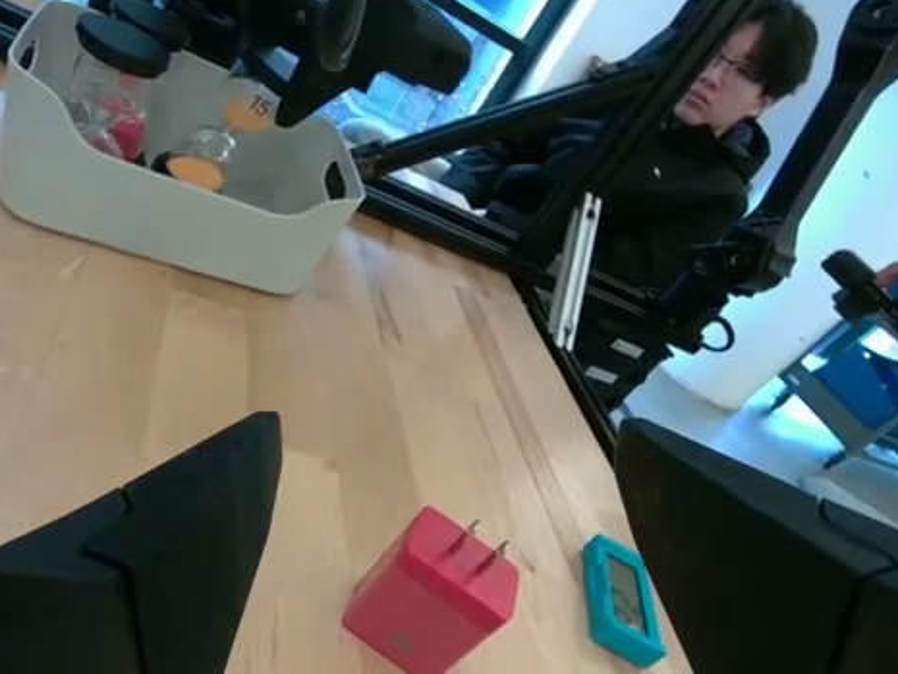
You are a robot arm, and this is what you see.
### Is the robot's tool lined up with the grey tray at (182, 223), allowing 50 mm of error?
no

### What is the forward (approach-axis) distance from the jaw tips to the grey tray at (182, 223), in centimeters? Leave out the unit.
25.2

